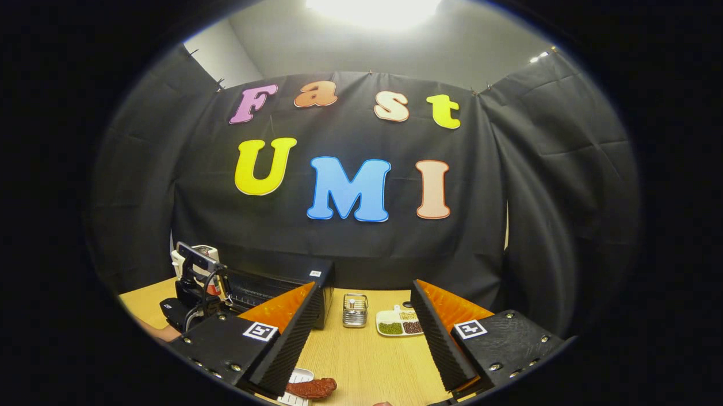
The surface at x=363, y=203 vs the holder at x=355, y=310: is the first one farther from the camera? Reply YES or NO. YES
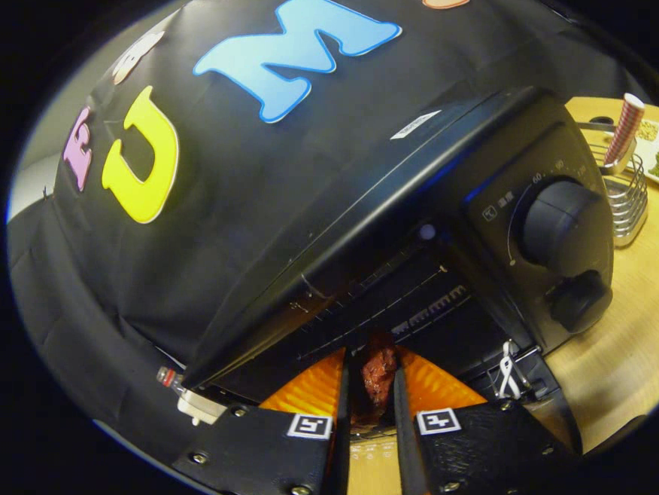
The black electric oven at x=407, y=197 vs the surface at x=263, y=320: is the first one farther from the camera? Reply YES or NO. NO
